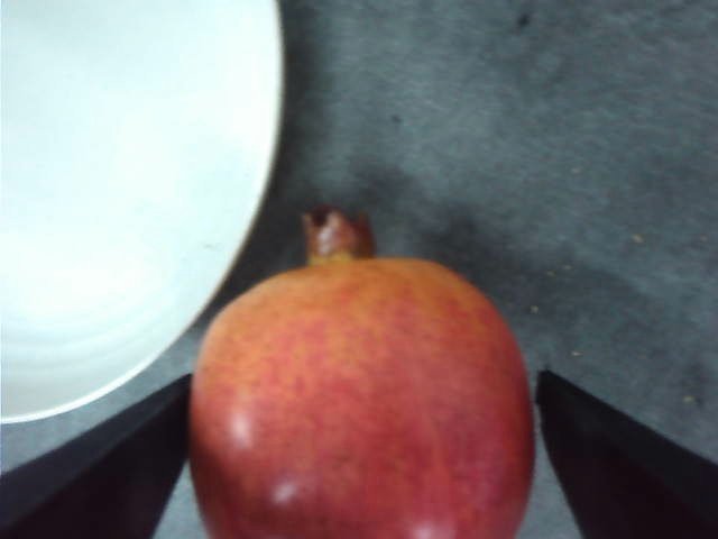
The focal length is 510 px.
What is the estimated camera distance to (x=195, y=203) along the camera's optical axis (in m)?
0.157

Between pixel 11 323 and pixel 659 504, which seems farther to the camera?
pixel 11 323

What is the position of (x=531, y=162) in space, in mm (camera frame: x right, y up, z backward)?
(46, 30, -143)

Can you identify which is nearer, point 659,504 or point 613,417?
point 659,504

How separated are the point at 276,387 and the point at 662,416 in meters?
0.113

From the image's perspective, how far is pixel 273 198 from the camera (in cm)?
15.7

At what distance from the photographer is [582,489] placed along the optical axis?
0.337ft

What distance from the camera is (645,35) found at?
0.136 meters

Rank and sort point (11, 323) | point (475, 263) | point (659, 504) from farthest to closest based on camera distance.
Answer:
point (11, 323), point (475, 263), point (659, 504)

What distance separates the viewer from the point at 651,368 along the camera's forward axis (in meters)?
0.141

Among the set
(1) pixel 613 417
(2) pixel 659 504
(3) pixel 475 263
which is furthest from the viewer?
(3) pixel 475 263

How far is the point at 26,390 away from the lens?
156mm

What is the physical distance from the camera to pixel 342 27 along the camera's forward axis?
0.150 m

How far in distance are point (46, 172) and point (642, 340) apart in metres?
0.191

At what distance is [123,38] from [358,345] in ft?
0.445

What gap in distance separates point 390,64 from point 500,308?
3.07 inches

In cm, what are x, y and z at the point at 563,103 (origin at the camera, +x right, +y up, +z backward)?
(5.4, 4.5, -14.1)

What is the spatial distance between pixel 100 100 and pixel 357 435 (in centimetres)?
14.2

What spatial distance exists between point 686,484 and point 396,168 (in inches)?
4.09

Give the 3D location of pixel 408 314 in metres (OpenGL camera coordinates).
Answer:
(0.007, -0.008, -0.092)

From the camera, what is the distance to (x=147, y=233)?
16.2 centimetres

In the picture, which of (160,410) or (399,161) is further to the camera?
(399,161)

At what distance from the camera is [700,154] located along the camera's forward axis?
0.136m
